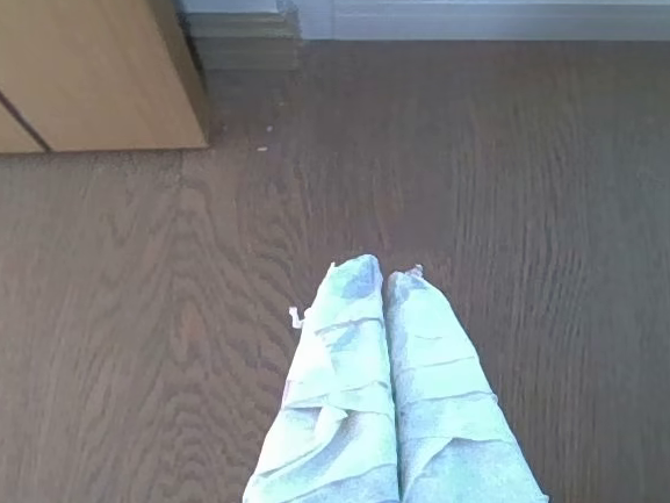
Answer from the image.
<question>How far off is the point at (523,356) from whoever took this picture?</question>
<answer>69.3 cm</answer>
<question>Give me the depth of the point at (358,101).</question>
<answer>77.0 cm</answer>
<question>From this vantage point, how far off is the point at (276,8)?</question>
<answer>71.8 cm</answer>
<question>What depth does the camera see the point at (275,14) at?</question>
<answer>72.2 cm</answer>
